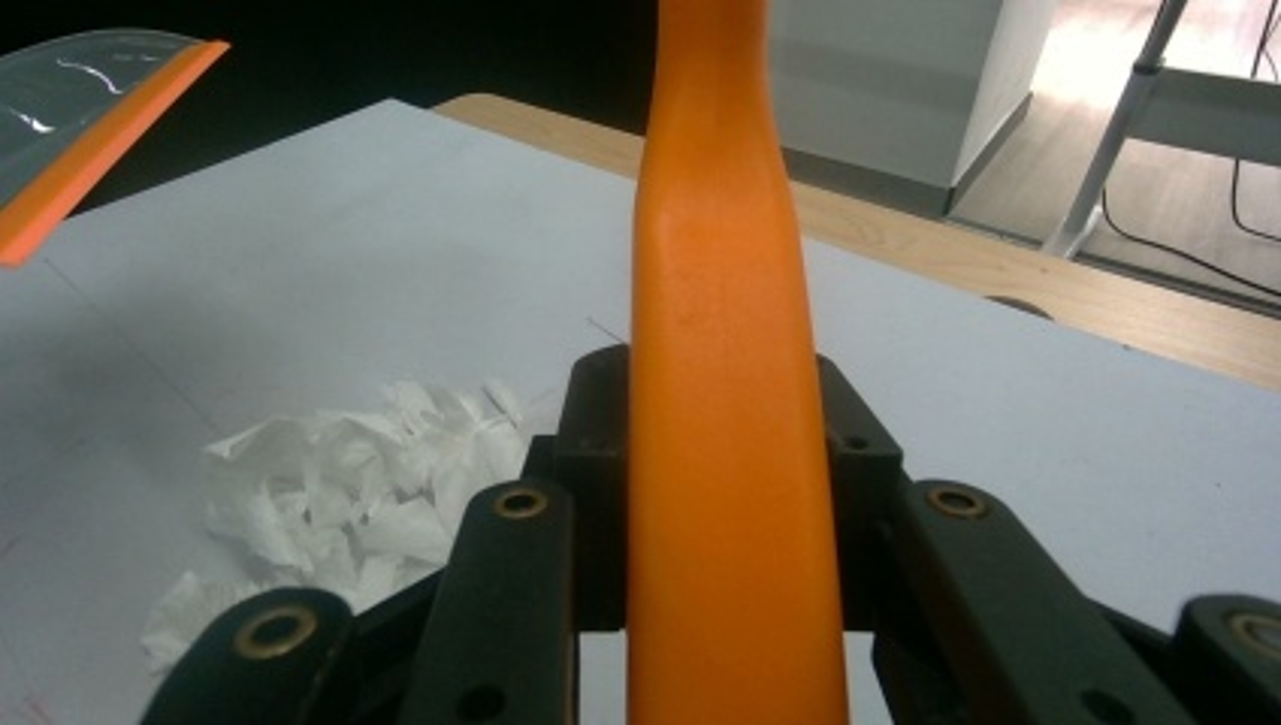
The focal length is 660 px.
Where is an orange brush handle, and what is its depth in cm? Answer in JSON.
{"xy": [735, 660], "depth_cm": 6.5}
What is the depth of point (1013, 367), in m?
0.307
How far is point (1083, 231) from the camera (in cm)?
145.9
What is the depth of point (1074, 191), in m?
1.681
